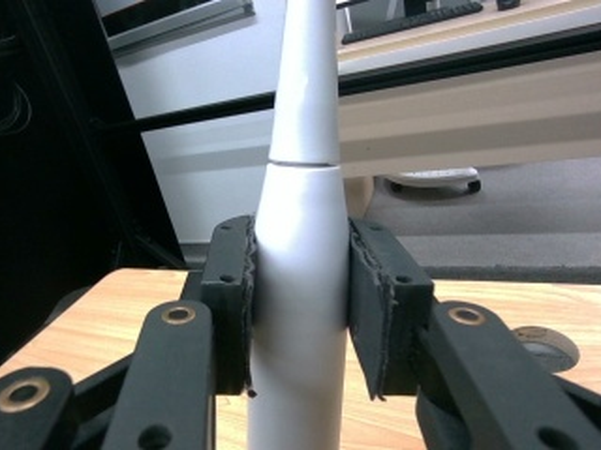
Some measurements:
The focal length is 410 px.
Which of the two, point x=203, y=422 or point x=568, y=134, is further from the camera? point x=568, y=134
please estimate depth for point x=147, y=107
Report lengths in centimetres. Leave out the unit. 152.5
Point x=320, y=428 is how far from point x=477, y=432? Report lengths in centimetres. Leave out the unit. 5.7
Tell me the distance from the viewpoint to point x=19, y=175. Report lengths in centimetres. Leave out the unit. 125.2
